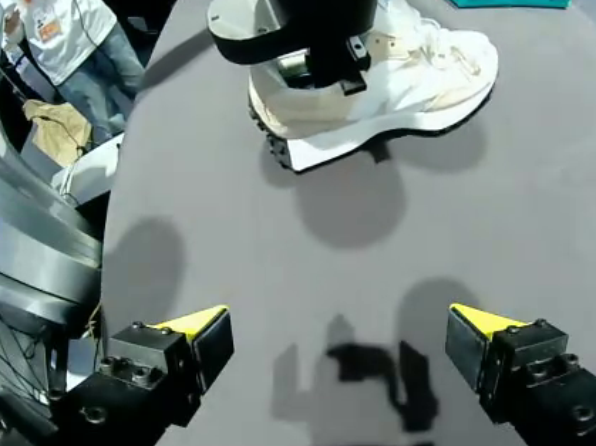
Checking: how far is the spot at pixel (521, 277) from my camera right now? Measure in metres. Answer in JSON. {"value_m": 0.210}
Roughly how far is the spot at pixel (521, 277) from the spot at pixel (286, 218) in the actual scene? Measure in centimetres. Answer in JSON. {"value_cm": 23.1}
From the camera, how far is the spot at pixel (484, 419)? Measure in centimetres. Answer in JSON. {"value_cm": 17.5}
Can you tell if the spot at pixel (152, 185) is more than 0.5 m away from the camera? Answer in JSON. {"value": false}
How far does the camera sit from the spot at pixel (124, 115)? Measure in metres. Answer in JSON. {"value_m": 1.121}
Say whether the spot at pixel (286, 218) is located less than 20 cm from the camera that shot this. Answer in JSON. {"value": false}
